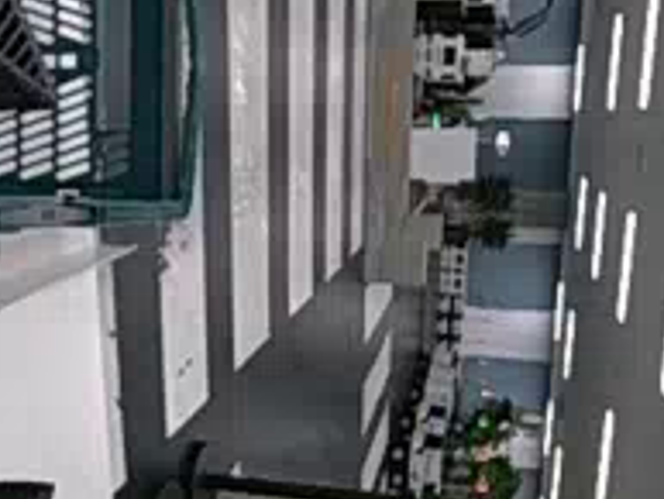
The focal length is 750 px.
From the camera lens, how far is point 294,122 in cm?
414.5

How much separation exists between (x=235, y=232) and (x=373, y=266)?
143.89 inches

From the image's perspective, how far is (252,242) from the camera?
11.576 ft

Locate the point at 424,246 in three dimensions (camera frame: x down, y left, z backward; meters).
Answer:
(-0.026, -0.926, -7.541)

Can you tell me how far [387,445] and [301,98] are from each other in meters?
6.019

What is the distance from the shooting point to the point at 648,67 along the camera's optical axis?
806.9cm

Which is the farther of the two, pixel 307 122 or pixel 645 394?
pixel 645 394

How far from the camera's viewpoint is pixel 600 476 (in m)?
8.529

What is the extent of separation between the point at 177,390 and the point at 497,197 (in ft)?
33.619

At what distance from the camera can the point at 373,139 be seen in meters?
6.772

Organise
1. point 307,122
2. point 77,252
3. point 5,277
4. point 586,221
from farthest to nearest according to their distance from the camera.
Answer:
1. point 586,221
2. point 307,122
3. point 77,252
4. point 5,277

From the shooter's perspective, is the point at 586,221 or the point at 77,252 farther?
the point at 586,221

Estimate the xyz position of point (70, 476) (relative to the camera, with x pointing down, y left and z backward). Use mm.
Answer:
(200, 230, -639)

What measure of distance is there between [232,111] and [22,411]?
2.696 meters

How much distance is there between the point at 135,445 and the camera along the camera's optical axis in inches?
95.08

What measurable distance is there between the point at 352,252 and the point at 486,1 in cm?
475.2

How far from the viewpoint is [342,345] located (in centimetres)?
590.1

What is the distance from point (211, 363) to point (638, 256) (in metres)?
6.182

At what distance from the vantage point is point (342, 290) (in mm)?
5777

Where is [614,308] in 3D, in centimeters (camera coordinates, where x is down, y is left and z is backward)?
(70.4, -334.7, -890.0)

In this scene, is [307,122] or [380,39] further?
[380,39]

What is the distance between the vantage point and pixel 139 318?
2.415 m

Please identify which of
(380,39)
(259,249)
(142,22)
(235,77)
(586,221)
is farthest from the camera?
(586,221)
